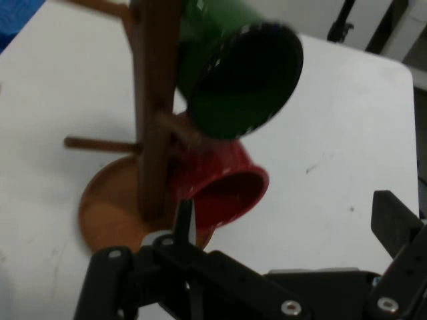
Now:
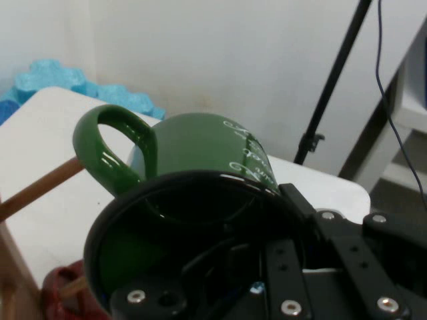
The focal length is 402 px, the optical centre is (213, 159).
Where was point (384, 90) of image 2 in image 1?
out of view
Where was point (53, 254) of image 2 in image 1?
[124, 130]
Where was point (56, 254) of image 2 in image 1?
[127, 130]
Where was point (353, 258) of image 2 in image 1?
on the gripper
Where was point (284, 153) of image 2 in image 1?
hidden
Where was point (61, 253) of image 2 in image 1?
[131, 129]
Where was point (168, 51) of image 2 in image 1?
out of view
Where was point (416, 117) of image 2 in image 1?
out of view
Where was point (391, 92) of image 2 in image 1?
out of view
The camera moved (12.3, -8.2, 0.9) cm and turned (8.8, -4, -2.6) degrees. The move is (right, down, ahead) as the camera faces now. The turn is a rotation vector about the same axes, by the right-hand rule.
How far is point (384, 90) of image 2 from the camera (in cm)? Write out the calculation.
Match in image 1: out of view, so can't triangulate
Depth ≈ 95.4 cm
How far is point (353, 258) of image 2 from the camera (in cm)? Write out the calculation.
Match in image 1: it moves with the camera, so can't triangulate
Depth ≈ 11.3 cm
